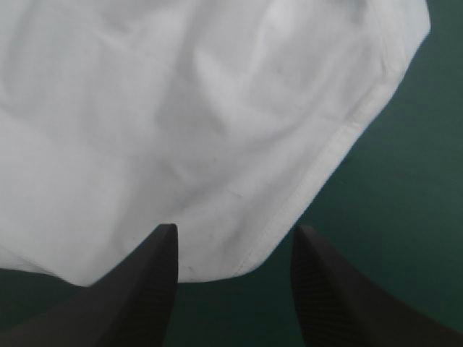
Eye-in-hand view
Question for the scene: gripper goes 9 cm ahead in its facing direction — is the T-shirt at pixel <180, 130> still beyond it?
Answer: no
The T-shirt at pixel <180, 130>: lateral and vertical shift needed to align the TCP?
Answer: 2.6 cm to the left, 2.3 cm up
